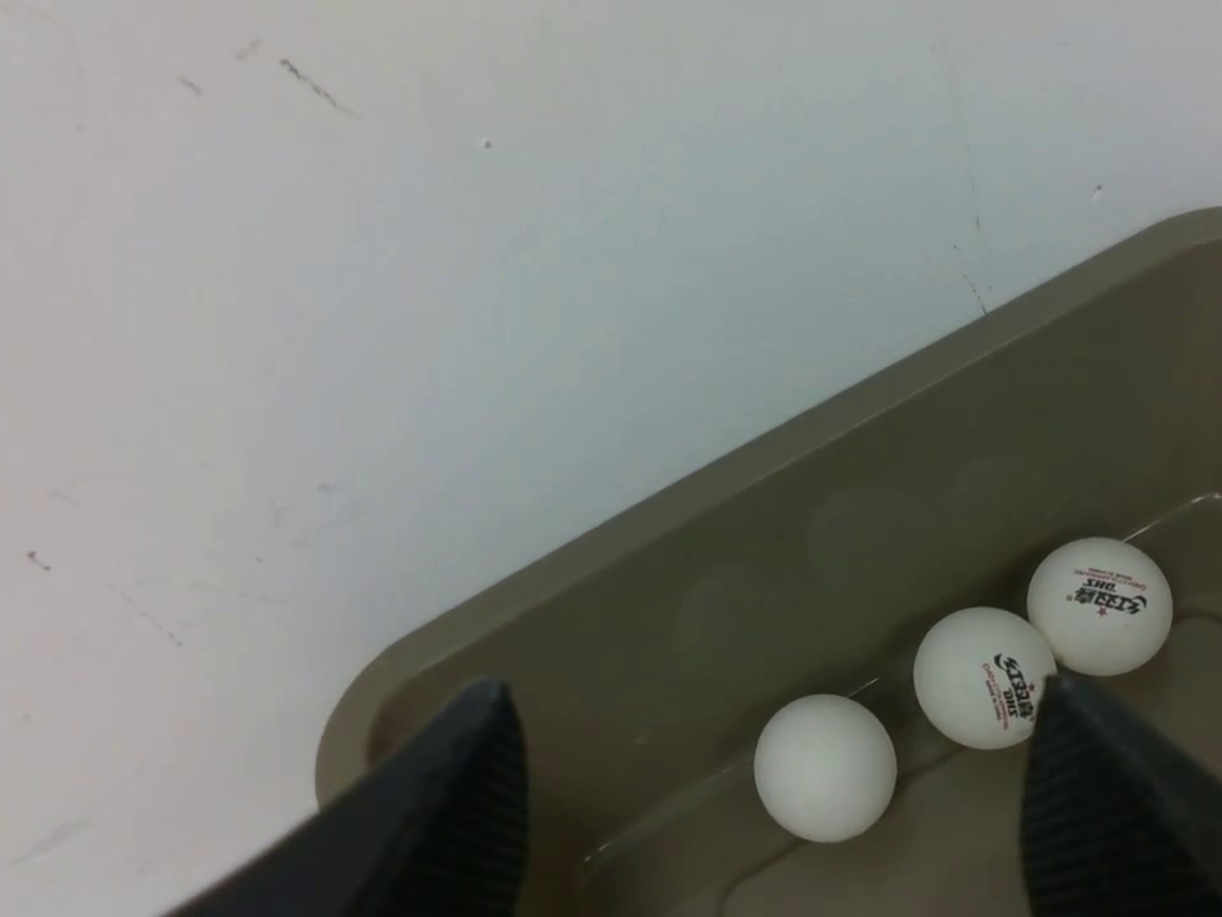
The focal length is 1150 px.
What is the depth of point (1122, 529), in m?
0.355
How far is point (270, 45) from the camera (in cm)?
19.6
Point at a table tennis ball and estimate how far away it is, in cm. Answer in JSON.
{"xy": [825, 753], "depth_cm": 30.2}
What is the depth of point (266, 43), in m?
0.196
